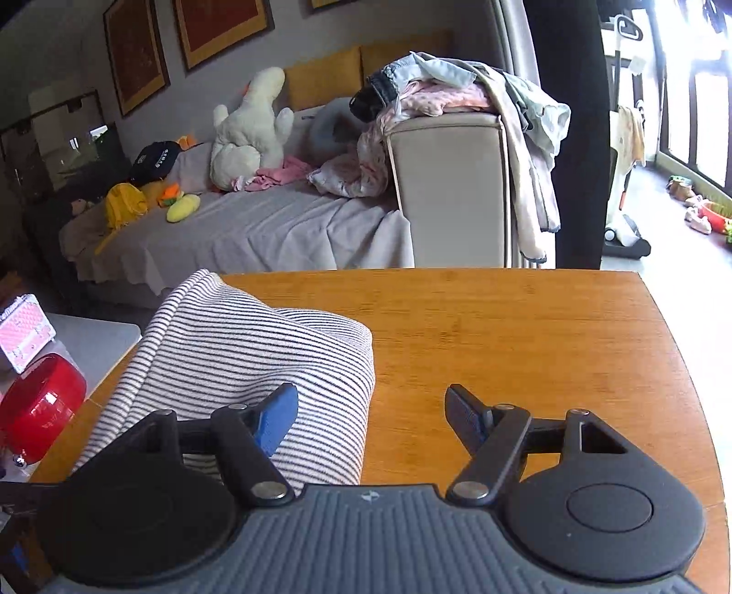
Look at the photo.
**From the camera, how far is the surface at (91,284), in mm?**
1664 mm.

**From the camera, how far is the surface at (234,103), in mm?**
1512 mm.

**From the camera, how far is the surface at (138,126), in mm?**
1815 mm.

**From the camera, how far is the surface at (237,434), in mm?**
74 mm.

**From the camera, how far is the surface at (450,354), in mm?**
262 mm.

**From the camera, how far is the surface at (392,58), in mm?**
1118 mm.

